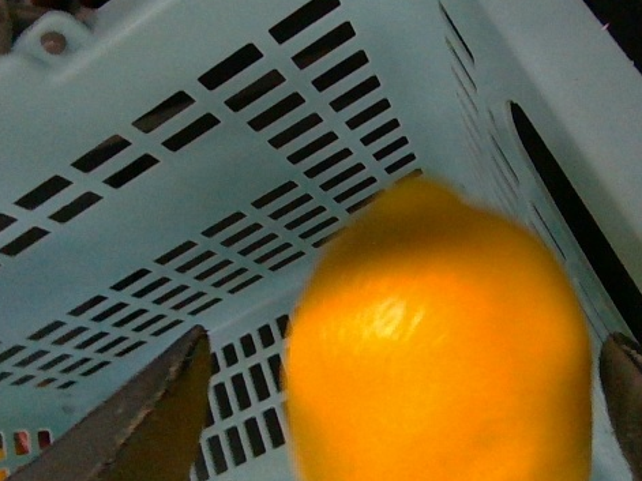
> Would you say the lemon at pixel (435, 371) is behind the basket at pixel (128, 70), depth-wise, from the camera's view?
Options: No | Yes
No
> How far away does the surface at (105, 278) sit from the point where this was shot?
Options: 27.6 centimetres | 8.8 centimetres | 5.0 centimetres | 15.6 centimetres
27.6 centimetres
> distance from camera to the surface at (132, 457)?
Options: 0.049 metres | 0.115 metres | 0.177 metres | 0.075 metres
0.075 metres
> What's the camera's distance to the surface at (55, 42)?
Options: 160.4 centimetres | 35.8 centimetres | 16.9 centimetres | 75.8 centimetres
16.9 centimetres
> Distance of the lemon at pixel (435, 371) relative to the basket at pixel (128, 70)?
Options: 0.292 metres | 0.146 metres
0.146 metres
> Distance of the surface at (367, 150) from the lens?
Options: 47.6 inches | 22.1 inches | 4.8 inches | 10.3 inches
10.3 inches
